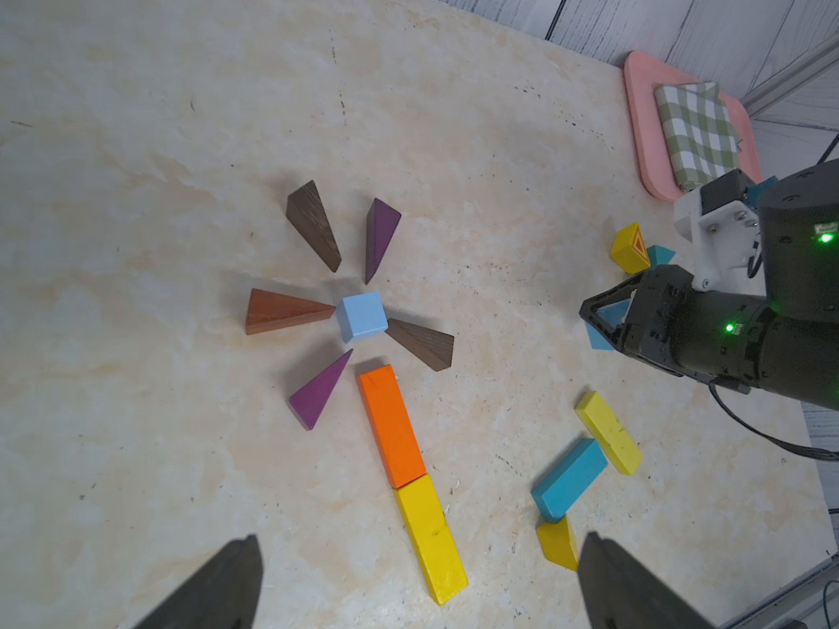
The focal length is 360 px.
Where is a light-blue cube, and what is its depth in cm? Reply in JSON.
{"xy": [362, 316], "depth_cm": 27.8}
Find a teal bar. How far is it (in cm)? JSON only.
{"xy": [569, 480], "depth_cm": 34.6}
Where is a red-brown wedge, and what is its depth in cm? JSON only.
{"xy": [283, 311], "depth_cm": 25.8}
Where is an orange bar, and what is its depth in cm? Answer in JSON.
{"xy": [391, 425], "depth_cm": 28.9}
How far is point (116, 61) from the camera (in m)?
0.269
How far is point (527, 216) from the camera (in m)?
0.406
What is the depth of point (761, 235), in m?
0.181
